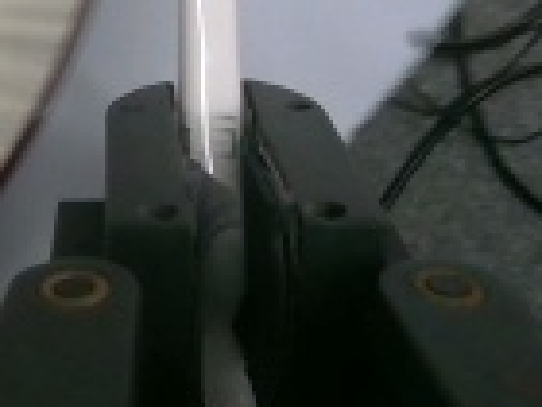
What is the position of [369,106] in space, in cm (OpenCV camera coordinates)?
(1.7, -1.7, 14.9)

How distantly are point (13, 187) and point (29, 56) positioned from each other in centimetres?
3.2

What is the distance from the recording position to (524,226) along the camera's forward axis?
95.2cm

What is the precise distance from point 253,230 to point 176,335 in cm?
1.5

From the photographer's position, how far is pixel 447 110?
35.59 inches

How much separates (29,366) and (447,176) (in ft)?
2.861

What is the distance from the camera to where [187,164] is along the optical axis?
0.089 meters

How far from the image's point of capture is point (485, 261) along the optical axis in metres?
0.937

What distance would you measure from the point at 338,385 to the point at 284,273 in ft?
0.039

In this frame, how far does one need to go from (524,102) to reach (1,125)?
35.32 inches

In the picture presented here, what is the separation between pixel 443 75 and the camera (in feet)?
2.948

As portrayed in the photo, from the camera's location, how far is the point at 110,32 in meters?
0.131

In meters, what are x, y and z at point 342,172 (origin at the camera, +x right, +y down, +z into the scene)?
(0.007, -0.003, 0.086)

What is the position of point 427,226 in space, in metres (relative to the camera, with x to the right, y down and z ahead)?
(0.156, 0.021, 0.906)

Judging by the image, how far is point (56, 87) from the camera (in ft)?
0.325

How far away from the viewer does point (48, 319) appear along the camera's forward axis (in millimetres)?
67

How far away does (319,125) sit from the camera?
9.4 centimetres

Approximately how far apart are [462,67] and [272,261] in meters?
0.860
